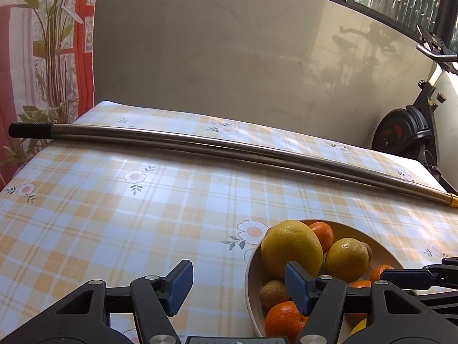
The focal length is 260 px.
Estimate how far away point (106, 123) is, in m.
0.447
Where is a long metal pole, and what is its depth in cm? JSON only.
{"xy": [38, 130], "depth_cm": 35.8}
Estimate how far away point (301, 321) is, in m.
0.179
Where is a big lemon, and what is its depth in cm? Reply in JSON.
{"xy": [290, 240], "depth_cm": 21.6}
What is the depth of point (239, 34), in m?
1.200
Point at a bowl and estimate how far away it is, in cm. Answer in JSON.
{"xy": [256, 277], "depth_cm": 22.2}
